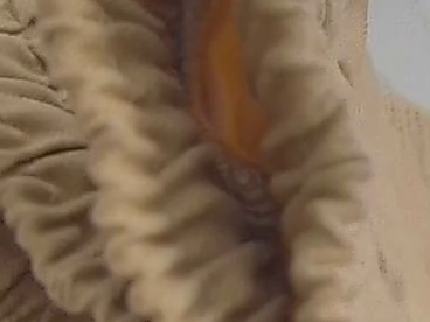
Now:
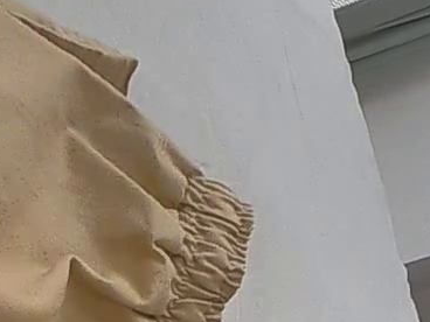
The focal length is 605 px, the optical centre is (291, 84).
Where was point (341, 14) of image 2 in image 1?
out of view
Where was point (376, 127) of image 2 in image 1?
out of view
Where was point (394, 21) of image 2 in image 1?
out of view
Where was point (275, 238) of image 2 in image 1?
out of view
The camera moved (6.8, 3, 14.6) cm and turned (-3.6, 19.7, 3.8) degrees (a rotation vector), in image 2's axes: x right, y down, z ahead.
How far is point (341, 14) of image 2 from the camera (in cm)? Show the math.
Same point in image 1: out of view, so can't triangulate
Estimated depth ≈ 201.8 cm
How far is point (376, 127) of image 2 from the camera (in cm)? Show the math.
Same point in image 1: out of view, so can't triangulate
Estimated depth ≈ 207.4 cm
